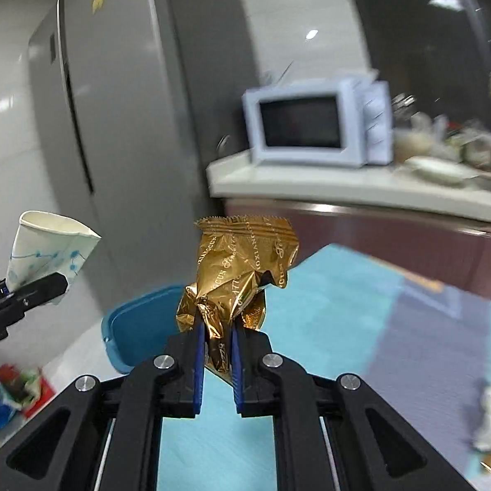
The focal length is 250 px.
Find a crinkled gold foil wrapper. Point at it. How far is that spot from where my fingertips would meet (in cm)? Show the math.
Where the fingertips would meet: pixel (216, 320), depth ≈ 12.9 cm
Crinkled gold foil wrapper: pixel (237, 271), depth ≈ 11.1 cm
Forward = object depth − fingertip depth = 11.1 − 12.9 = -1.8 cm
Right of the fingertips ≈ 0.9 cm
Down from the fingertips ≈ -2.8 cm
Total distance = √(forward² + right² + down²) = √((-1.8)² + 0.9² + (-2.8)²) = 3.4 cm
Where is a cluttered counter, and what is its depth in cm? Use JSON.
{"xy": [357, 183], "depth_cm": 49.9}
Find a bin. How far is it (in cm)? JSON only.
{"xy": [139, 320], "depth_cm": 51.1}
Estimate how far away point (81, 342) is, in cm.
141.2
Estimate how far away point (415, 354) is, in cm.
19.8
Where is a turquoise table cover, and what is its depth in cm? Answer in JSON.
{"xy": [329, 308], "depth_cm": 30.2}
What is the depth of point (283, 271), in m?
0.112
